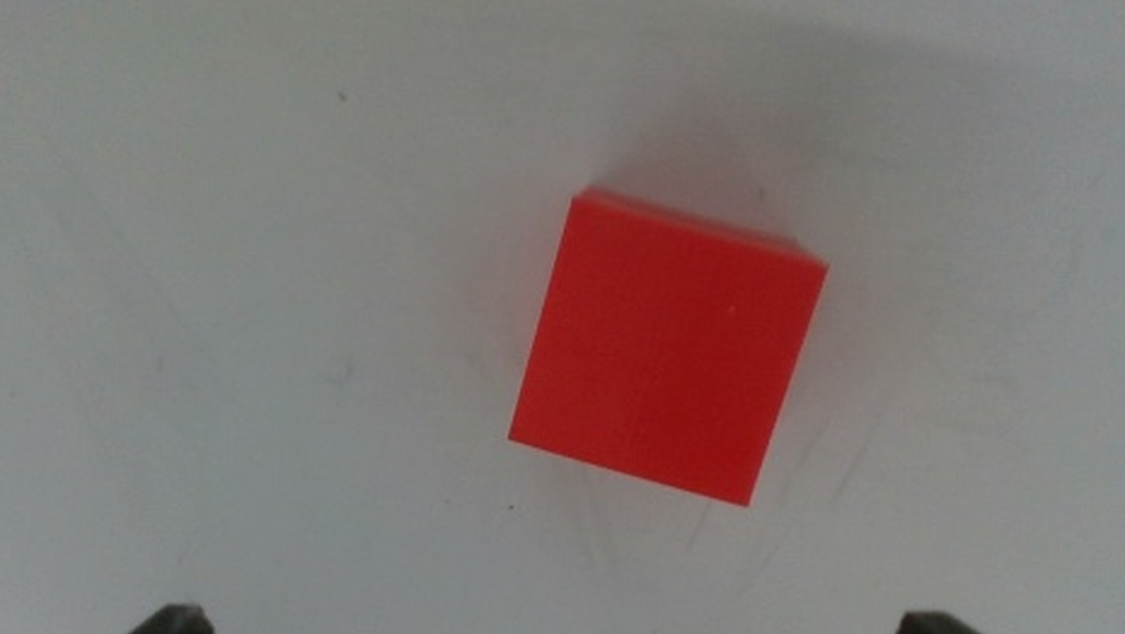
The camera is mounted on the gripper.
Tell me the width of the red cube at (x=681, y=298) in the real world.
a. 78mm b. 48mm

b.

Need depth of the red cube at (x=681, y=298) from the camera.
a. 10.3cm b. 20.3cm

b.

